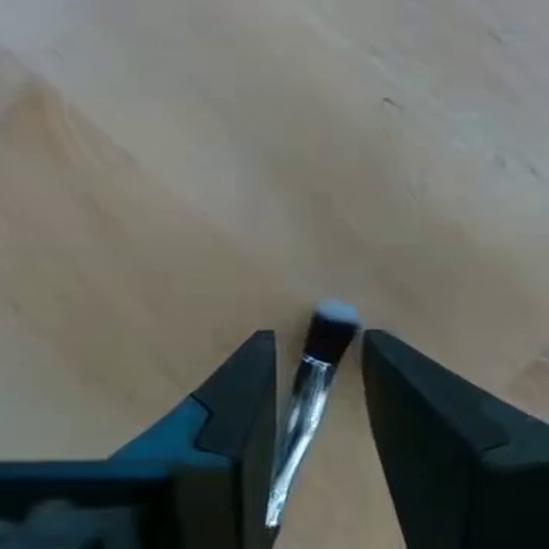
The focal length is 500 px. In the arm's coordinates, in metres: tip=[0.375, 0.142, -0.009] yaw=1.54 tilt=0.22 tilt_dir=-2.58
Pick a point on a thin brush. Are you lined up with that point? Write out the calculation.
Thin brush: at (336, 322)
Going straight down, the gripper lands at: (328, 353)
Error right in the image ≈ 0.002 m
Error up in the image ≈ 0.009 m
Image right, in the arm's axes = (cos(yaw), sin(yaw)) = (cos(1.54), sin(1.54)) = (0.031, 1.000)
Image up, in the arm's axes = (-sin(yaw), cos(yaw)) = (-1.000, 0.031)
Move = error right × image right + error up × image up = 0.002 × (0.031, 1.000) + 0.009 × (-1.000, 0.031) = (-0.009, 0.002) m
Goal = tip + move = (0.375, 0.142) + (-0.009, 0.002) = (0.366, 0.144) m
Distance to move = √((-0.009)² + 0.002²) = 0.009 m
Lined up (within 0.02 m)? 0.009 < 0.02, so yes
